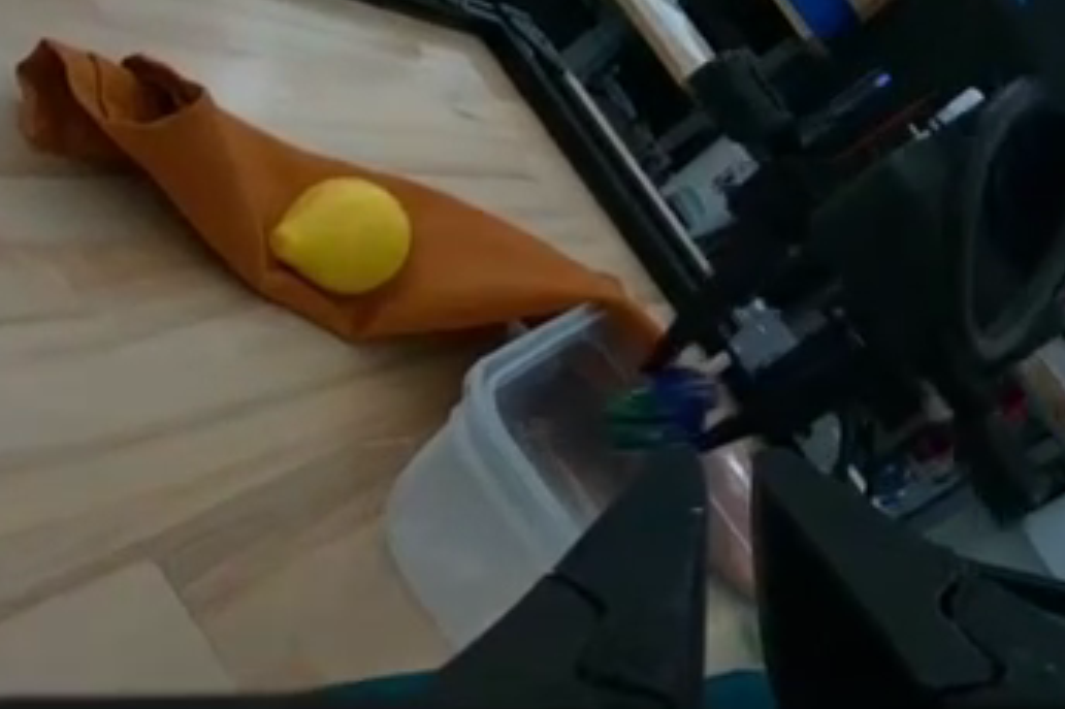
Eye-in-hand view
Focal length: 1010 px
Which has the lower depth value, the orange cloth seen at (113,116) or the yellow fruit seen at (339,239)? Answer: Going with the orange cloth.
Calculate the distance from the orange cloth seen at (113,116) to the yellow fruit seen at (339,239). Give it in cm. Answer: The distance is about 8.7 cm.
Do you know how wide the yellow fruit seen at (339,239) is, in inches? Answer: 1.7 in
